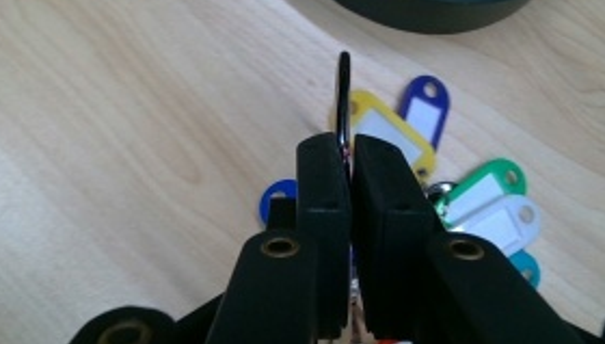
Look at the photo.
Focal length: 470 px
Depth-wise, the surface at <601, 3> or the surface at <450, 215>: which comes first?
a: the surface at <601, 3> b: the surface at <450, 215>
b: the surface at <450, 215>
depth from camera for the surface at <61, 107>
a: 9.9 cm b: 17.9 cm
b: 17.9 cm
What distance separates the surface at <180, 234> from the camera?
a: 9.4 cm b: 17.9 cm
b: 17.9 cm
Need depth of the surface at <275, 128> from the camera.
a: 39.9 cm b: 18.9 cm
b: 18.9 cm
From this vantage point, how far off is the surface at <197, 139>?
a: 9.1 cm b: 37.5 cm c: 76.1 cm d: 18.4 cm
d: 18.4 cm
Estimate the camera's range to the surface at <534, 219>.
a: 45.5 cm b: 13.1 cm c: 19.8 cm d: 30.0 cm
c: 19.8 cm
